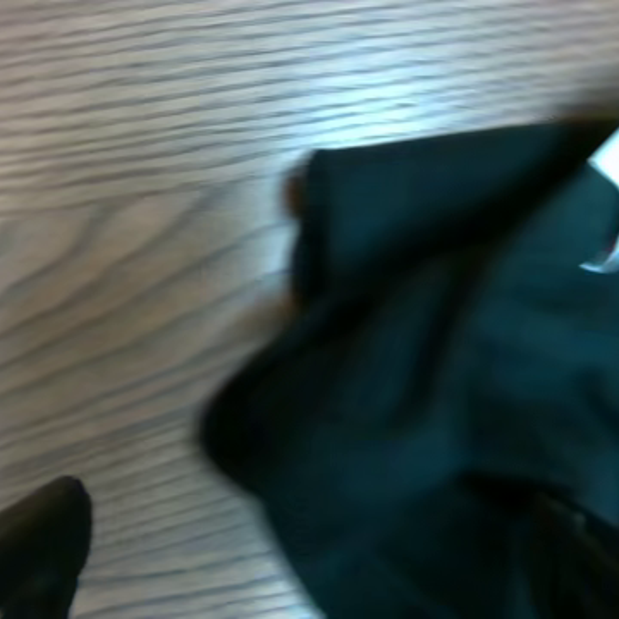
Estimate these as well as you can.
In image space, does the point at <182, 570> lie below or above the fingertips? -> The point at <182, 570> appears below the fingertips in the image.
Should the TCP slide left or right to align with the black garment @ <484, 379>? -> My answer: right.
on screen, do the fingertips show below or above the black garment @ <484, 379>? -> In the image, the fingertips are below the black garment @ <484, 379>.
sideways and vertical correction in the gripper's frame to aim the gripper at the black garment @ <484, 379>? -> It's 5.7 centimetres right and 2.8 centimetres down in the gripper's frame.
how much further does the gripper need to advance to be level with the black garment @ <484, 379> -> 8.4 centimetres more.
